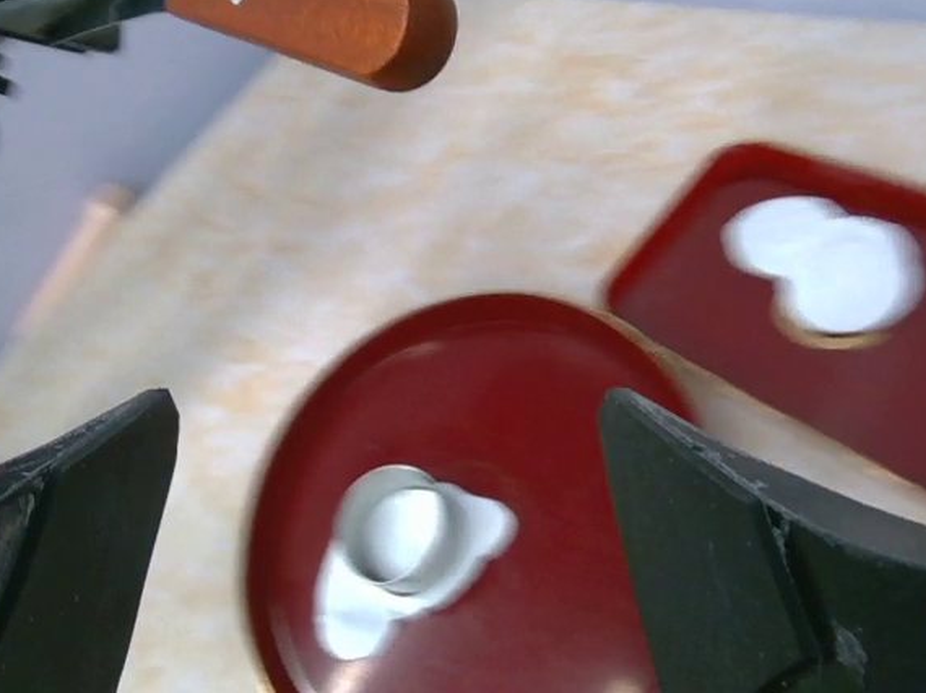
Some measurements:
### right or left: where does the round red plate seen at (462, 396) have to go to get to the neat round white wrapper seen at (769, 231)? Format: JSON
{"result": "right"}

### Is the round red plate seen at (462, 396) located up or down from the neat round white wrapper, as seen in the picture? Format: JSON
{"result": "down"}

